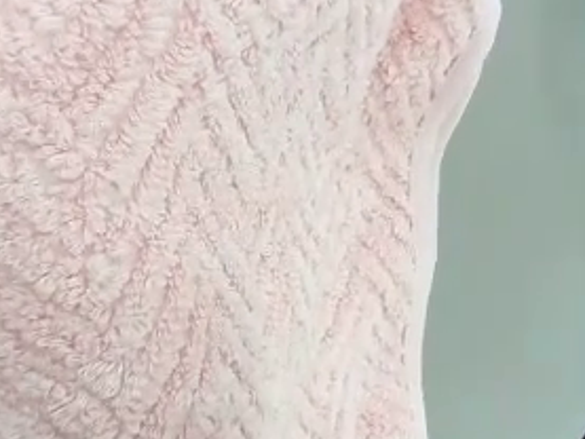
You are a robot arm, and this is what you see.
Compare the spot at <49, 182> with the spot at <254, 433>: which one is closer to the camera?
The spot at <49, 182>
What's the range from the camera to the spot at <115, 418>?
14.2 cm
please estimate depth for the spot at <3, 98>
12.2 cm
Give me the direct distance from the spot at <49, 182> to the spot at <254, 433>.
7.7 cm
